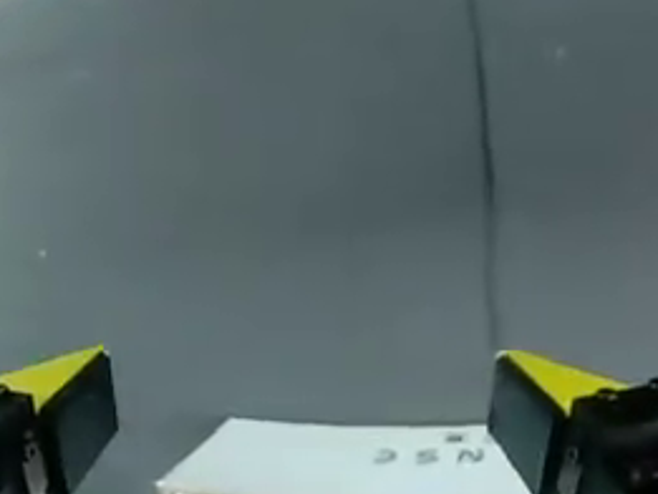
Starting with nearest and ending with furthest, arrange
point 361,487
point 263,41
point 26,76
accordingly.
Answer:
point 361,487
point 263,41
point 26,76

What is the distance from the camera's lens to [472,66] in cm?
30.9

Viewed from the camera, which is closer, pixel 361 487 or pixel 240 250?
pixel 361 487

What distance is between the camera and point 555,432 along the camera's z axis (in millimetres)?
85

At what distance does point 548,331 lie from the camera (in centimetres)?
32.1

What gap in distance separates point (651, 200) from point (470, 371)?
6.31 inches

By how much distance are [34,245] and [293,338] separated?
0.262 meters

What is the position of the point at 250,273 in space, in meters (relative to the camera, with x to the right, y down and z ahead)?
(-0.055, 0.019, 0.375)

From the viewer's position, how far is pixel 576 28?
28.5cm

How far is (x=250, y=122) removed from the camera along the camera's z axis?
358 mm

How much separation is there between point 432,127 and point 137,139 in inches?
8.81

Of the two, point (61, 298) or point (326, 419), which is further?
point (61, 298)

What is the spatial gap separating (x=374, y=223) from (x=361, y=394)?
0.398 ft

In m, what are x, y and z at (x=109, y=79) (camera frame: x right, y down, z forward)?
(-0.178, -0.131, 0.389)

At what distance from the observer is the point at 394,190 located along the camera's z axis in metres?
0.336

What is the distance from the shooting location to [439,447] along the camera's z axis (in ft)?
1.062

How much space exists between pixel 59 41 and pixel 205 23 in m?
0.156

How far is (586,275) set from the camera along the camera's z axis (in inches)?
12.15

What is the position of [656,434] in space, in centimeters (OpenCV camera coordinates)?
(5.1, 3.2, 6.9)

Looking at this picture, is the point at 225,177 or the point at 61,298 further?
the point at 61,298

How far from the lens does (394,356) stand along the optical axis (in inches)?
13.90

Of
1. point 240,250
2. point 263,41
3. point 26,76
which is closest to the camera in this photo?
point 263,41

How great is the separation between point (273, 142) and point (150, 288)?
0.155 meters
